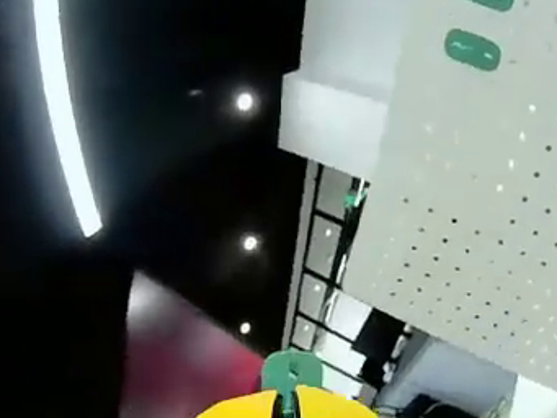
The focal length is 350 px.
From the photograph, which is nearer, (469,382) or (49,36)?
(49,36)

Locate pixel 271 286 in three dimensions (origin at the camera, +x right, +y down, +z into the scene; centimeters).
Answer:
(-9.3, 108.5, 474.7)

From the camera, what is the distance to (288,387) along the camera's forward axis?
114 millimetres

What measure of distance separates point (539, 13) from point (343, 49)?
275.0 centimetres

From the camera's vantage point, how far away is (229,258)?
3.754 metres

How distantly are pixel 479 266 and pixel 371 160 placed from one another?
2509 millimetres

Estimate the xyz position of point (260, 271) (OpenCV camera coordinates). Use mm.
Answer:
(-231, 803, 4357)

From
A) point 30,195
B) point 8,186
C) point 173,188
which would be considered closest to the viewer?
point 8,186

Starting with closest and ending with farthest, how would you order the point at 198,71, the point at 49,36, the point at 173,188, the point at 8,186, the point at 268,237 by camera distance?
the point at 49,36 < the point at 8,186 < the point at 198,71 < the point at 173,188 < the point at 268,237

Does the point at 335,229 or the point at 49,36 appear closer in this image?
the point at 49,36

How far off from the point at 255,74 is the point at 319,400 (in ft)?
10.228

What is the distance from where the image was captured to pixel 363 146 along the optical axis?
8.795 feet

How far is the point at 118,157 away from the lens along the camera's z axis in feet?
7.371

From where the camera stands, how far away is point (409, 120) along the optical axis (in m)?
0.274

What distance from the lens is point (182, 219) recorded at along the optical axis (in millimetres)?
3003

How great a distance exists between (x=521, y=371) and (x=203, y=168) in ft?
9.440

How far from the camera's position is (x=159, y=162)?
2.567 meters

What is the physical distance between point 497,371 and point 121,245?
2.846m

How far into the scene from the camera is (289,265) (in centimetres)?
478.7

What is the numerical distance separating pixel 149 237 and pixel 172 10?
1.814 meters

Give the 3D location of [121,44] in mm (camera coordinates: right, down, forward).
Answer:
(-1010, -1071, 1885)

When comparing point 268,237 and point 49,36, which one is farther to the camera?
point 268,237

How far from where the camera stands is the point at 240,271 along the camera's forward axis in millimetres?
4015
